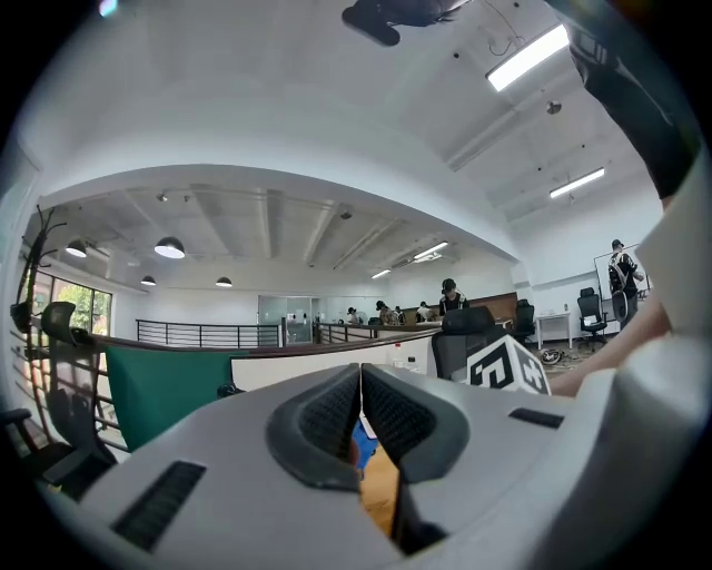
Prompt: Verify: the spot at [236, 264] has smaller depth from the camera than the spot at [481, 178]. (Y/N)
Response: N

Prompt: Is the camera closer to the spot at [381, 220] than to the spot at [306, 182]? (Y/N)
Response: N

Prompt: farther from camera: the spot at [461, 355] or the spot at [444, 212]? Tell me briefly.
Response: The spot at [444, 212], it's more distant.

